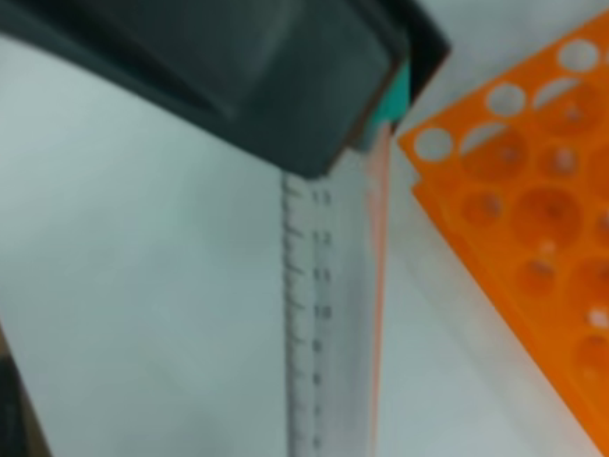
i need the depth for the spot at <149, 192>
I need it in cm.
45.7 cm.
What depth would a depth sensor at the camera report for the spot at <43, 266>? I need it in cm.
I'd estimate 45.4 cm.
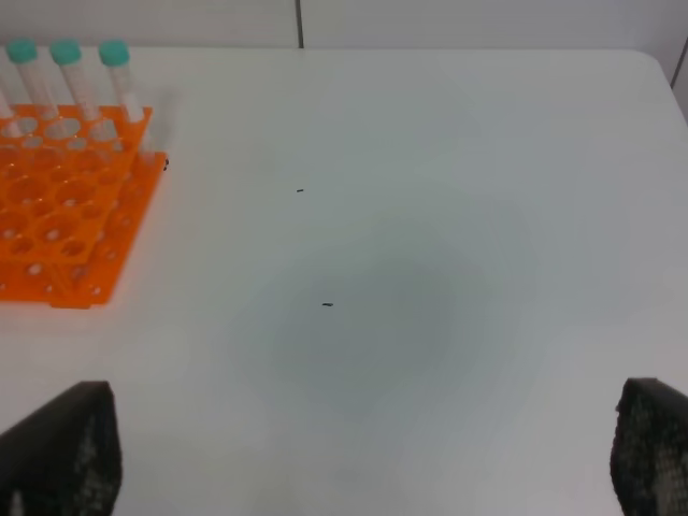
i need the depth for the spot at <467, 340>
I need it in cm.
43.9 cm.
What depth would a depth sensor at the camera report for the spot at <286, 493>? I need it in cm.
I'd estimate 37.4 cm.
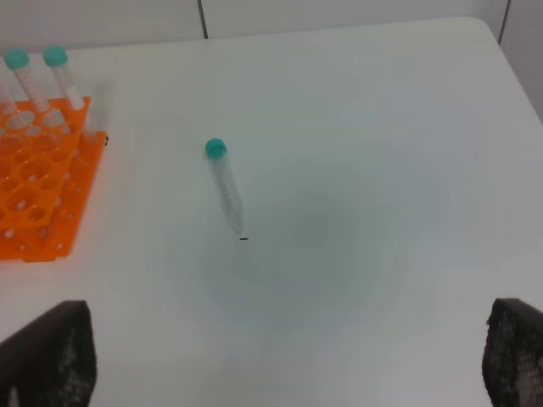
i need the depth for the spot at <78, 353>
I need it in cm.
10.9 cm.
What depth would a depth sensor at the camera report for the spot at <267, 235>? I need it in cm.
I'd estimate 46.3 cm.
